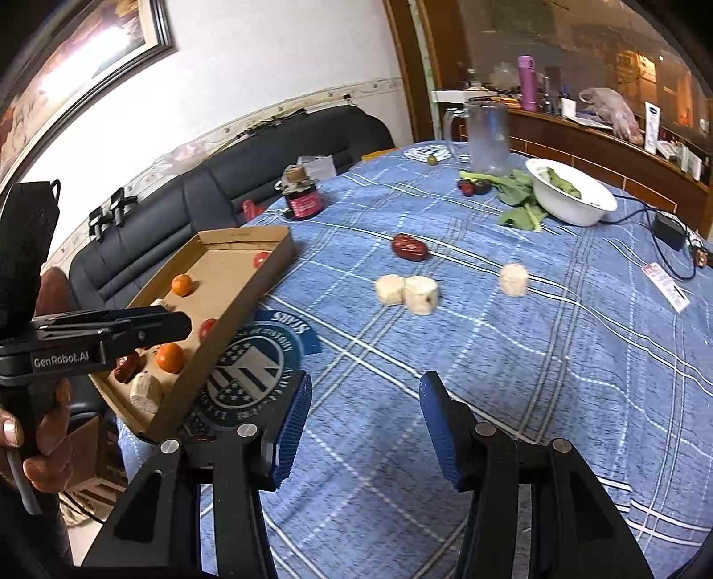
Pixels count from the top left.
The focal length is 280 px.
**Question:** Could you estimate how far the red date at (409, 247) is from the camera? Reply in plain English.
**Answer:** Depth: 28.8 cm.

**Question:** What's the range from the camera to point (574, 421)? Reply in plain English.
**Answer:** Approximately 14.0 cm.

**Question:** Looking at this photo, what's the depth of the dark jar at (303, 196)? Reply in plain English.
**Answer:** Estimated at 41.0 cm.

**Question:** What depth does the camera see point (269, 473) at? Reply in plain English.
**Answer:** Roughly 6.3 cm.

